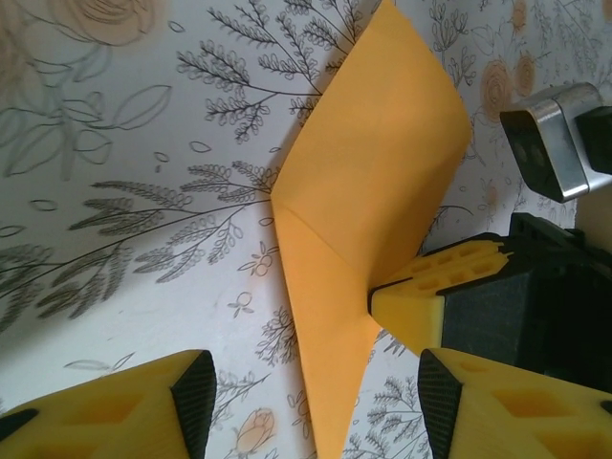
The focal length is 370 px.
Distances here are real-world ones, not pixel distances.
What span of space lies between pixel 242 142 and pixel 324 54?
5.3 centimetres

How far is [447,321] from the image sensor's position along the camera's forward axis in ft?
0.498

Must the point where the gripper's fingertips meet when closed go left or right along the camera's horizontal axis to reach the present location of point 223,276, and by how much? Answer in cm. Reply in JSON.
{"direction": "left", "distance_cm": 3.3}

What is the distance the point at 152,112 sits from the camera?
4.49 inches

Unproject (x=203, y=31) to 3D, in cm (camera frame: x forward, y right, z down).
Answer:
(12.0, -3.5, -6.5)

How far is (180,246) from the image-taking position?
125 millimetres

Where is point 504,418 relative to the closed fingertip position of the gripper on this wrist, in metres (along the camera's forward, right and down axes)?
(-0.035, 0.029, -0.004)

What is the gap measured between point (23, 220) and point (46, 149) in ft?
0.065

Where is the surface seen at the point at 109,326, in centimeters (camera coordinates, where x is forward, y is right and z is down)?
(11.4, -6.2, 3.0)

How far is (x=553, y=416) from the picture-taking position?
6.4 centimetres

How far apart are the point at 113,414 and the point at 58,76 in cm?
8.7

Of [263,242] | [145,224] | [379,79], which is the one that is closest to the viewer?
[145,224]

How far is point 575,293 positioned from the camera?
147mm

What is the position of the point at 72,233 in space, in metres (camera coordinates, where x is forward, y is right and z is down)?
(0.105, -0.067, 0.001)

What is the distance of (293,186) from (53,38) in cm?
8.6

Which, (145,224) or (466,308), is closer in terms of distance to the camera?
(145,224)

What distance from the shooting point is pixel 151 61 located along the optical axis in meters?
0.112

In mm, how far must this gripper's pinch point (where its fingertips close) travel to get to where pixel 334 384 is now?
87

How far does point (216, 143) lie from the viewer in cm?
12.8

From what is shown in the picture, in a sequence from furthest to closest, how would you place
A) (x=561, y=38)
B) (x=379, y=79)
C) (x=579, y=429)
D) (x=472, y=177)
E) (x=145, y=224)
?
(x=561, y=38)
(x=472, y=177)
(x=379, y=79)
(x=145, y=224)
(x=579, y=429)

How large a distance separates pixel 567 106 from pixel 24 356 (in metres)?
0.194

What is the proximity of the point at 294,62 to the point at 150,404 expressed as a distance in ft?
0.409

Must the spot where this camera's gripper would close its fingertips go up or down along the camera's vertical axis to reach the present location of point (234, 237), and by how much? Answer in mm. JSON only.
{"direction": "up", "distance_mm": 32}

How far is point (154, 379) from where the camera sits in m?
0.074

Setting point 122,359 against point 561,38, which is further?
point 561,38

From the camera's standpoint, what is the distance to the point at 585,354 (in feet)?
0.474

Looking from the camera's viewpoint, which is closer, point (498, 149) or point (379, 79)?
point (379, 79)
